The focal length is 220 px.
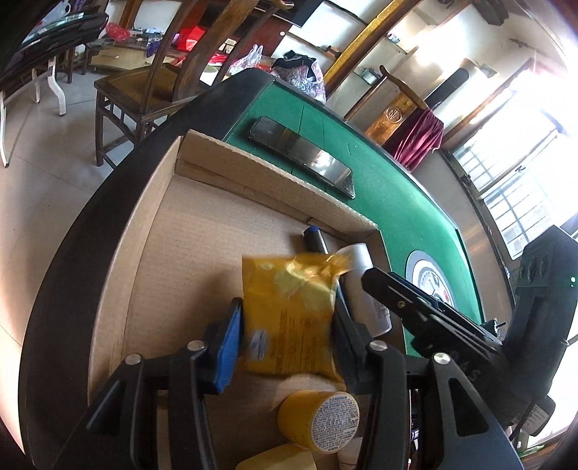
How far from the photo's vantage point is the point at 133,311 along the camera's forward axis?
0.092 meters

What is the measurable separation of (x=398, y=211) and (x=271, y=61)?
1760 mm

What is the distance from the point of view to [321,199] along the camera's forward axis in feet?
0.581

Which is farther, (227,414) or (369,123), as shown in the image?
(369,123)

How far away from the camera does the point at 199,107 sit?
211 mm

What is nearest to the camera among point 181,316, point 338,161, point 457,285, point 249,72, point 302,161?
point 181,316

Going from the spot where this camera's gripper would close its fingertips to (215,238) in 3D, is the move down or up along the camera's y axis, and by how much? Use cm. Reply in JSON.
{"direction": "up", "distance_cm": 3.9}

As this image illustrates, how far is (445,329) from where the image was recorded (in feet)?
0.243

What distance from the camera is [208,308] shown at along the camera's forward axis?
4.63 inches

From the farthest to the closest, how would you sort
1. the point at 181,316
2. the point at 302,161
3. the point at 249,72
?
the point at 249,72, the point at 302,161, the point at 181,316

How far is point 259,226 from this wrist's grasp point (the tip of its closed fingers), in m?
0.063

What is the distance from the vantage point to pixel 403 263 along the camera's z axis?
0.938 feet

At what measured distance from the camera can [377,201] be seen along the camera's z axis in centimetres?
33.2

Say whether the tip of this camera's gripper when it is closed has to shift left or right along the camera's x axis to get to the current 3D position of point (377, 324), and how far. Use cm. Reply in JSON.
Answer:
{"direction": "right", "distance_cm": 6.6}

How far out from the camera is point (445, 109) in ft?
3.934

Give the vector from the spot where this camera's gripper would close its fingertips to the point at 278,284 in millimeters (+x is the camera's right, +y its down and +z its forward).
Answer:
(-4, -16, -29)

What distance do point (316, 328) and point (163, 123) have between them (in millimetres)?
224

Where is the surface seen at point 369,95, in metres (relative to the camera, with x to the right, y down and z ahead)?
(0.421, -0.765, 0.902)

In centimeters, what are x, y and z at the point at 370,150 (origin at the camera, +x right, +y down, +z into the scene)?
(19.6, -22.0, 46.2)

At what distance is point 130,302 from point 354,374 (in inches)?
4.38

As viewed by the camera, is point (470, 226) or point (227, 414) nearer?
point (227, 414)

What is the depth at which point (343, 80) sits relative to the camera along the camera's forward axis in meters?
1.463

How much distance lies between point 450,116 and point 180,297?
2139 mm

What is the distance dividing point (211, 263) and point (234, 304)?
0.136ft

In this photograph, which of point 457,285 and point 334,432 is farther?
point 457,285

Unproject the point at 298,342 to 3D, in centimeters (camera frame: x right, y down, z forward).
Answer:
(0.5, 4.3, 9.1)

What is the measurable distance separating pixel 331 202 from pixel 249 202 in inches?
2.63
